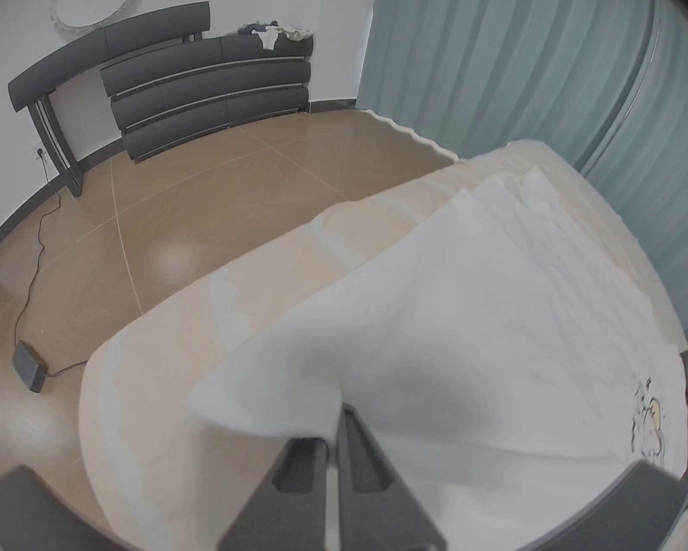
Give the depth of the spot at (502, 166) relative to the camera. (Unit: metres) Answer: 0.327 metres
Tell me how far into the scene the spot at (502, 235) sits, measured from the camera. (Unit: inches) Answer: 6.6 inches
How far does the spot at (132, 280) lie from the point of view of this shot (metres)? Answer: 0.511 metres
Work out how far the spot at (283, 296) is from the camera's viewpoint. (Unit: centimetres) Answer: 11.1 centimetres
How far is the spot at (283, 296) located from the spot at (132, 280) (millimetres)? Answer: 736 millimetres
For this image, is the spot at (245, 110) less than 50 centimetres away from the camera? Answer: no
